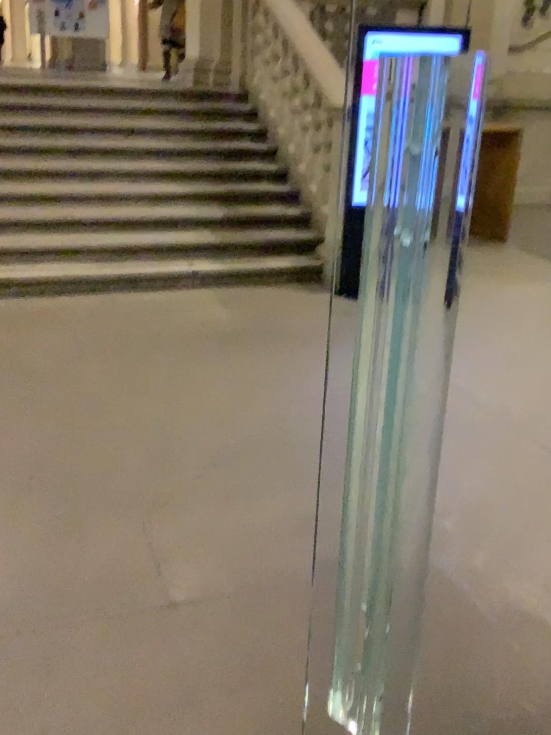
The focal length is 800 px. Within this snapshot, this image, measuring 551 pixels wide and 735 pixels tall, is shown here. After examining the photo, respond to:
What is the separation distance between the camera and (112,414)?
12.4 ft

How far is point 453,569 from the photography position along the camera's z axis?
2.72 metres

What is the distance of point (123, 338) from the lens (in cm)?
478

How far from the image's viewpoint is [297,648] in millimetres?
2282

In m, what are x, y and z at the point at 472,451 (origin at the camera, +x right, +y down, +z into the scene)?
(0.89, 0.38, 3.64)

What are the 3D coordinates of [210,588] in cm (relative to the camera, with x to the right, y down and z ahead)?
(-20, 69, 253)

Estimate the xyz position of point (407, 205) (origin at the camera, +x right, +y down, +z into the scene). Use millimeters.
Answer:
(189, -231, 1142)

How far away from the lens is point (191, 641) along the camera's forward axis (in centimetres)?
229

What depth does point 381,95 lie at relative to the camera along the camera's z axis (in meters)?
1.13

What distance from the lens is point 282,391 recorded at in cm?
411

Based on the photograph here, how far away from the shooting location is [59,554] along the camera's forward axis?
2.66 metres

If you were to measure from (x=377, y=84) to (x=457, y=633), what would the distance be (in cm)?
177

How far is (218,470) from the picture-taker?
3286 mm

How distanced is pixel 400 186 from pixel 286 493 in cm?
211

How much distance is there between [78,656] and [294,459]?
1415 mm
